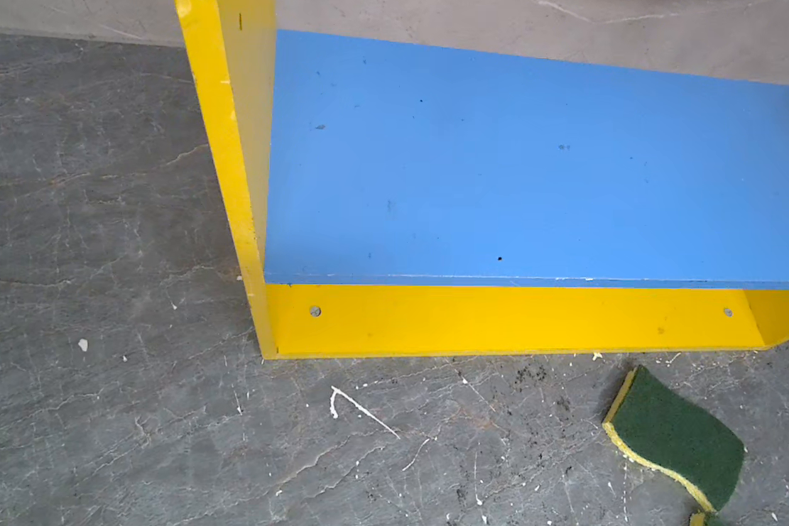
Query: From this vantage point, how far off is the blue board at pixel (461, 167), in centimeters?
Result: 34.2
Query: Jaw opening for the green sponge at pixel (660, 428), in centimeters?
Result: 6.9
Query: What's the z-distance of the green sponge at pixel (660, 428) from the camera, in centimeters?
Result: 41.7
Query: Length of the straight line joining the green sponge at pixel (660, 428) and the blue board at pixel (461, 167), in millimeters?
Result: 277
